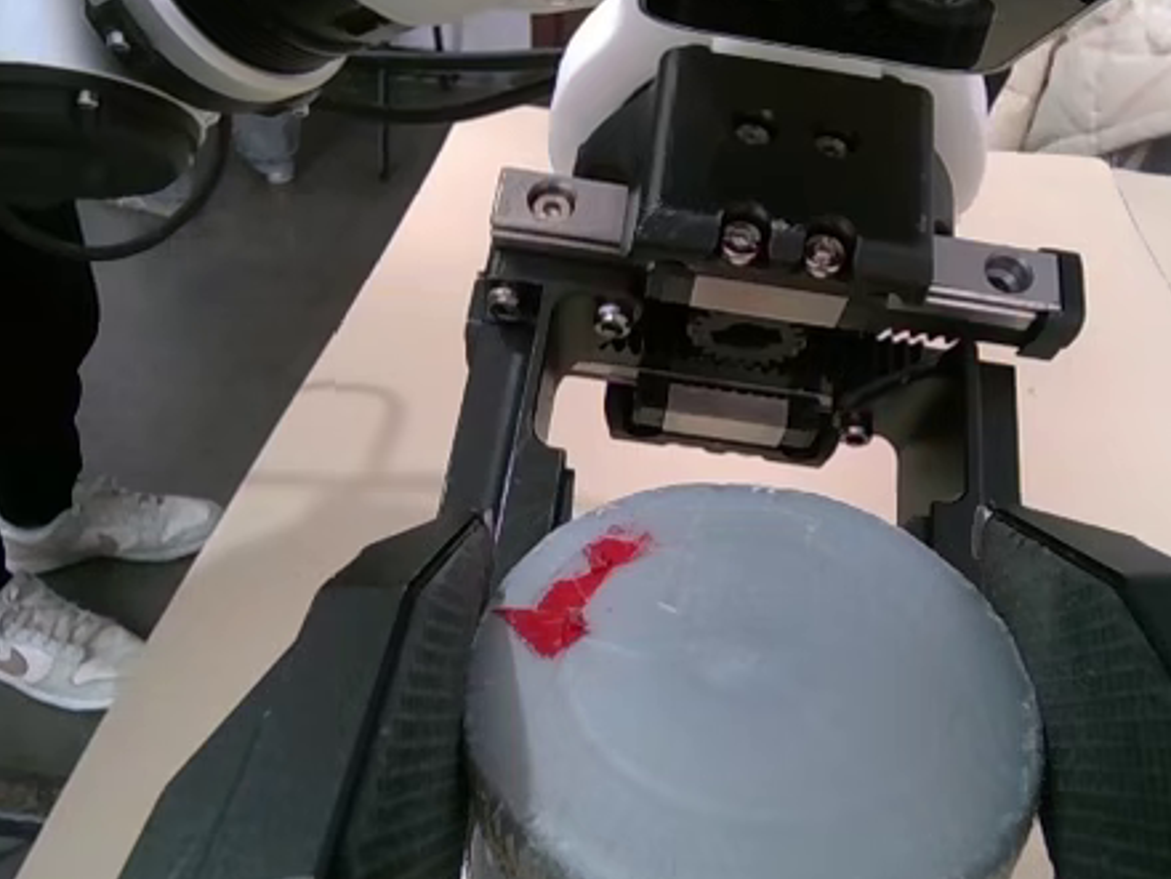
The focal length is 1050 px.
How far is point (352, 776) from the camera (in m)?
0.062
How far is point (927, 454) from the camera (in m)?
0.149
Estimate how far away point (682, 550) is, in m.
0.097
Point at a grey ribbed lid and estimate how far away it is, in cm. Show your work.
Position in the image: (757, 744)
Edges: (470, 714), (1035, 785)
Apparent size = √((1035 - 470)² + (785 - 714)²) = 569 px
Physical size ≈ 4.4 cm
Distance from the camera = focal length · physical size / apparent size = 1050 · 4.4 / 569 = 8.1 cm
